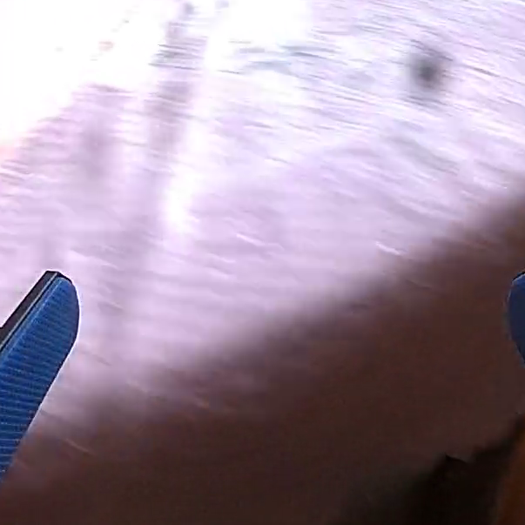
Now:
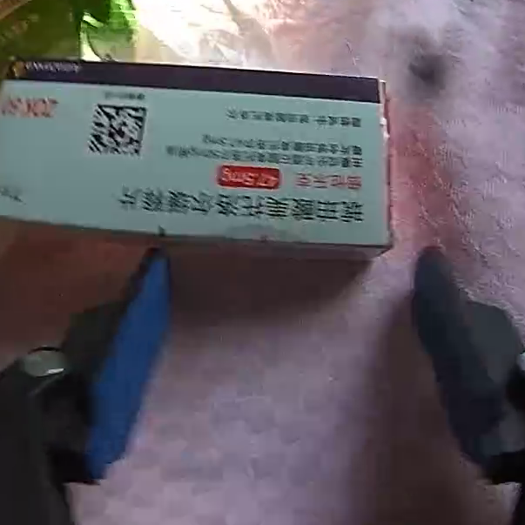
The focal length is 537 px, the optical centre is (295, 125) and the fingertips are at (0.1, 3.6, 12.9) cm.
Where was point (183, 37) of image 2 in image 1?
out of view
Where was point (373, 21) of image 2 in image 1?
[91, 82]
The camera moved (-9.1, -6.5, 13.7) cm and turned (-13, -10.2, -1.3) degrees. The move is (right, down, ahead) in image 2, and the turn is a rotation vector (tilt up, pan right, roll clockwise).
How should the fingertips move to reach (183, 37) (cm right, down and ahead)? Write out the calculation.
In image 1: out of view, so can't triangulate
Depth by eye ≈ 15.9 cm
Right of the camera = (x - centre x) × depth / focal length = (183 - 295) × 15.9 / 537 = -3.3 cm
Down from the camera = (y - centre y) × depth / focal length = (37 - 125) × 15.9 / 537 = -2.6 cm
From the fingertips = (right, down, depth) - fingertips = (-3.3, -2.6, 15.9) - (0.1, 3.6, 12.9) = (-3.4, -6.2, 3.0) cm
Between the fingers? no
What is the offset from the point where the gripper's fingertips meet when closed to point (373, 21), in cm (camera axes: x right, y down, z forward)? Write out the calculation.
In image 1: (91, 82)
Lens distortion: too large to triangulate
Depth by eye ≈ 17.9 cm
Right of the camera = (x - centre x) × depth / focal length = (373 - 295) × 17.9 / 537 = 2.6 cm
Down from the camera = (y - centre y) × depth / focal length = (21 - 125) × 17.9 / 537 = -3.5 cm
From the fingertips = (right, down, depth) - fingertips = (2.6, -3.5, 17.9) - (0.1, 3.6, 12.9) = (2.5, -7.1, 5.0) cm
Between the fingers? no
